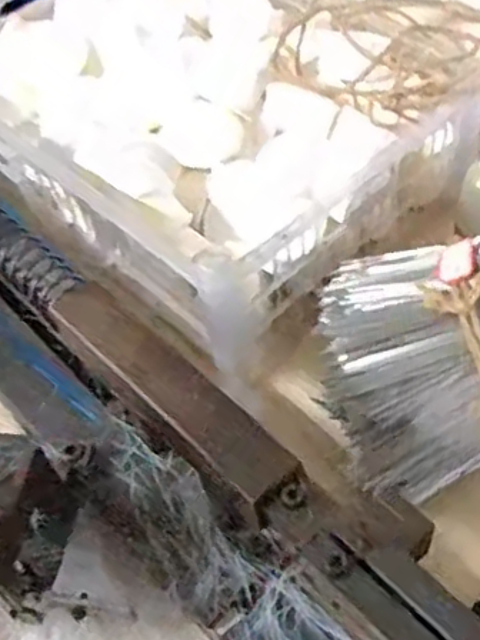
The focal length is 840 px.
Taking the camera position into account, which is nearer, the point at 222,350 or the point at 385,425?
the point at 385,425

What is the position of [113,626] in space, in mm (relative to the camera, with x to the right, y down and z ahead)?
(-75, 182, 488)

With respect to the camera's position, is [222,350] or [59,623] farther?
[222,350]

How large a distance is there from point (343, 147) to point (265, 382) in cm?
18.1

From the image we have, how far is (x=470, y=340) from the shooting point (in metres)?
0.47

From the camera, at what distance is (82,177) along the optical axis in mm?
611

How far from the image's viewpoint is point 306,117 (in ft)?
2.04

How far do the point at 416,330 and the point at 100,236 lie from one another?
270 mm

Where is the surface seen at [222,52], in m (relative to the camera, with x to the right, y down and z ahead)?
(-0.011, -0.193, 0.634)

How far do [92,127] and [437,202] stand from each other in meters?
0.28

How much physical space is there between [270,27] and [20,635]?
1.556 feet

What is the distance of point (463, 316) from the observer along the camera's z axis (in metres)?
0.48

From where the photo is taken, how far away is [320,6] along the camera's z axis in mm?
657

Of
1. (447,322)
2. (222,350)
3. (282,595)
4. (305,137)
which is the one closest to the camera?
(282,595)

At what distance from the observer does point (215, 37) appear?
2.079ft

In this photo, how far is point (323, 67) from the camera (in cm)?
66.3

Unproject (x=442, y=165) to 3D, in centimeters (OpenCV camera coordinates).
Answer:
(15.6, -11.9, 64.9)

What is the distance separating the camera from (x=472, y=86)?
60.2cm

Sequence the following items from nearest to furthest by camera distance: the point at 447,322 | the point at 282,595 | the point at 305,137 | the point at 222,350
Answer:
the point at 282,595
the point at 447,322
the point at 222,350
the point at 305,137

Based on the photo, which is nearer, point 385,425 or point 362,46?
point 385,425

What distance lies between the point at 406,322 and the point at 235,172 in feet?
0.65

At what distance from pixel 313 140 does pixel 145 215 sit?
0.13 meters

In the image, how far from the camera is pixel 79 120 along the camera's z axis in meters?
0.69
